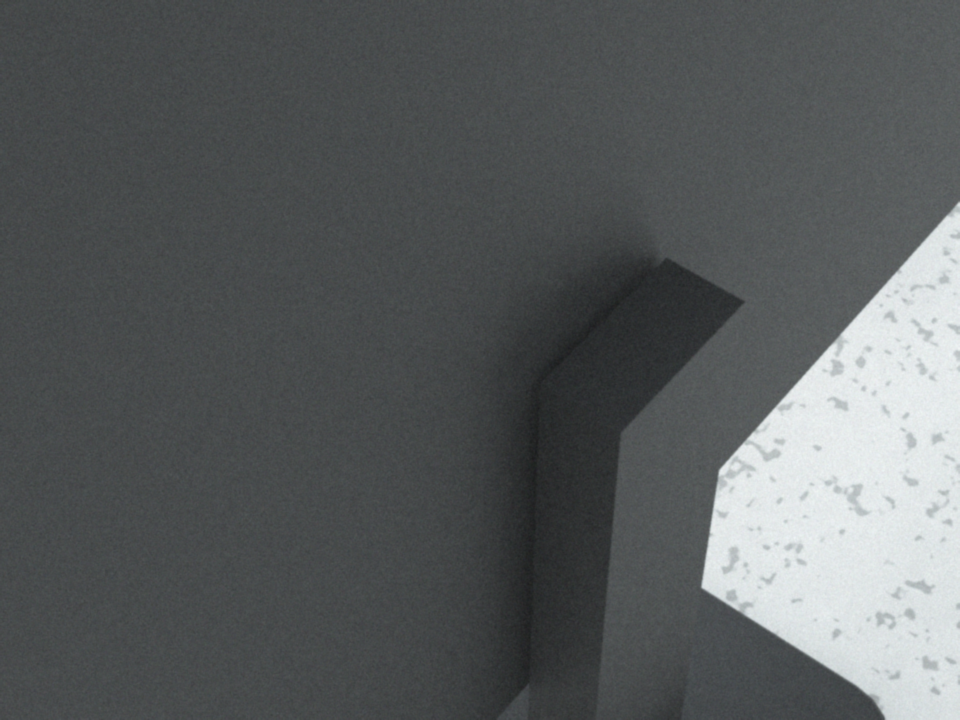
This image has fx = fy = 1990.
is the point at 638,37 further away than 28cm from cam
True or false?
true

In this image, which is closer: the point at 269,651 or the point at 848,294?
The nearer one is the point at 269,651.

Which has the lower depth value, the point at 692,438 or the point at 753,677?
The point at 692,438 is closest.

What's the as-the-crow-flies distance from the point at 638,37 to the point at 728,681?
About 36.6cm, straight-line.

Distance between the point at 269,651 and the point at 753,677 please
Around 34.4cm.

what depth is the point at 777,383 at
I'd say 67.3cm.

